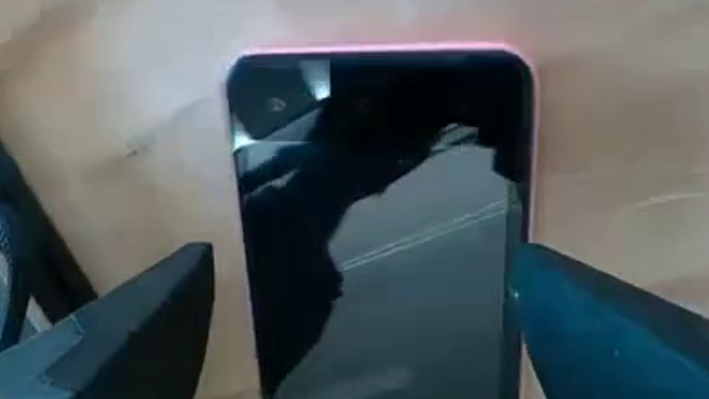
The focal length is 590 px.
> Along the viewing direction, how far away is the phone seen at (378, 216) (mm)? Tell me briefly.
The camera is separated from the phone seen at (378, 216) by 134 mm.
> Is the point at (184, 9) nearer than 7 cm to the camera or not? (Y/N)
N
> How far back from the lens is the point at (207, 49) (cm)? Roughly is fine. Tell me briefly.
The estimated depth of the point at (207, 49) from the camera is 13 cm.
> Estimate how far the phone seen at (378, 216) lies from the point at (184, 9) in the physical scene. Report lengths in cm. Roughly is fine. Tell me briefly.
The estimated distance from the phone seen at (378, 216) to the point at (184, 9) is 7 cm.
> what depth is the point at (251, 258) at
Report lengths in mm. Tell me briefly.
The distance between the lens and the point at (251, 258) is 149 mm.
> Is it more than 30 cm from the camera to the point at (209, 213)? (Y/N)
N
